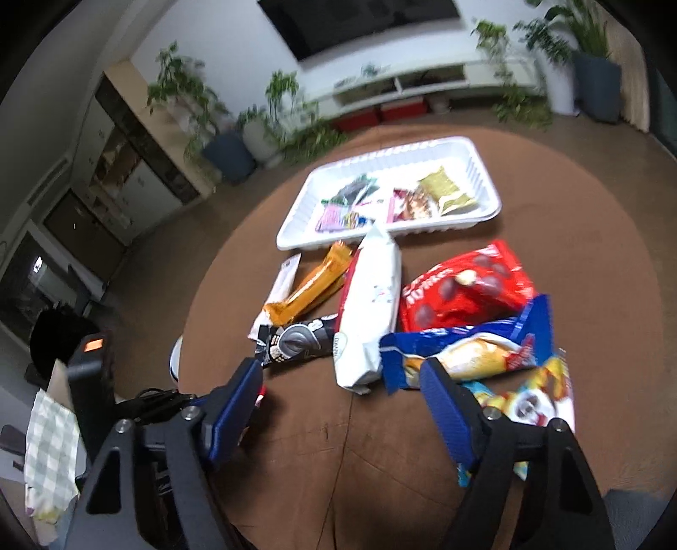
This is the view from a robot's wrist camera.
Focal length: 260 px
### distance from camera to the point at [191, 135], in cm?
184.1 cm

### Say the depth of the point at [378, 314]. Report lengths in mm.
189 mm

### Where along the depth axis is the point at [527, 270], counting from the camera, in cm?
19.0 cm

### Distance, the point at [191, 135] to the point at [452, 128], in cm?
248.5 cm

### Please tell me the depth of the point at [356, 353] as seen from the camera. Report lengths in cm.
17.5 cm

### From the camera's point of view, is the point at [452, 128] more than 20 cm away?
yes

